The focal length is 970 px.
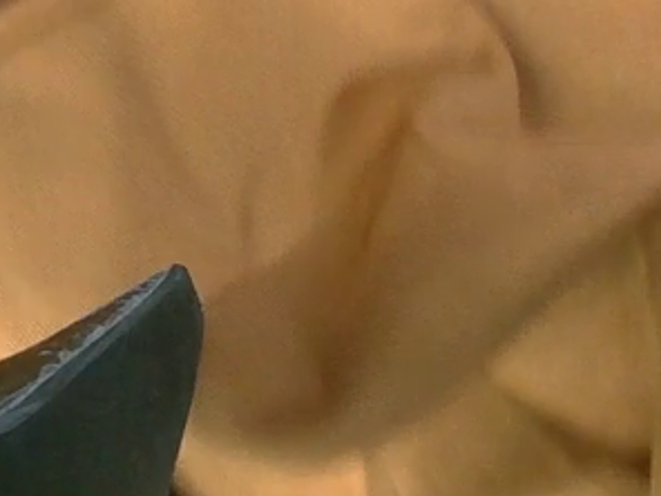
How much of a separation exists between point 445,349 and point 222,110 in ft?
0.231

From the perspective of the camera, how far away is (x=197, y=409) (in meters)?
0.211

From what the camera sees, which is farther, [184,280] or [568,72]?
[568,72]

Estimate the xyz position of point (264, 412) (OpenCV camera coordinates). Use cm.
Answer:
(-1.3, 3.4, 21.0)

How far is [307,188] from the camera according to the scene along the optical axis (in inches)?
8.37

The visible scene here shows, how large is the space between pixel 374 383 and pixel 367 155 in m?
0.049

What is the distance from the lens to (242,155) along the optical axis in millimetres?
213

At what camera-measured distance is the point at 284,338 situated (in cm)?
21.2

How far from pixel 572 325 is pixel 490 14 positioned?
0.235 feet

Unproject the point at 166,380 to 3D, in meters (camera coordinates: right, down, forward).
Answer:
(-0.022, 0.018, 0.136)

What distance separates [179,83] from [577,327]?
10.1cm

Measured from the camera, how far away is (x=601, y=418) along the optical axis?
20.7cm

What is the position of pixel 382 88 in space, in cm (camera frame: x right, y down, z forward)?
(1.2, -3.5, 20.9)

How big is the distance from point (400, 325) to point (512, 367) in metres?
0.027

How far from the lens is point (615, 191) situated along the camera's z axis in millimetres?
195

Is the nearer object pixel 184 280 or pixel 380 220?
pixel 184 280

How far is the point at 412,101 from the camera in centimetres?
21.0

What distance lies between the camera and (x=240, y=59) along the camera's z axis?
0.212 m

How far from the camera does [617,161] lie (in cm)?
19.8

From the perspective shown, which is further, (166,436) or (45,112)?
(45,112)

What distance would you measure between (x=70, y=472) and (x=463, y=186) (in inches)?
4.76
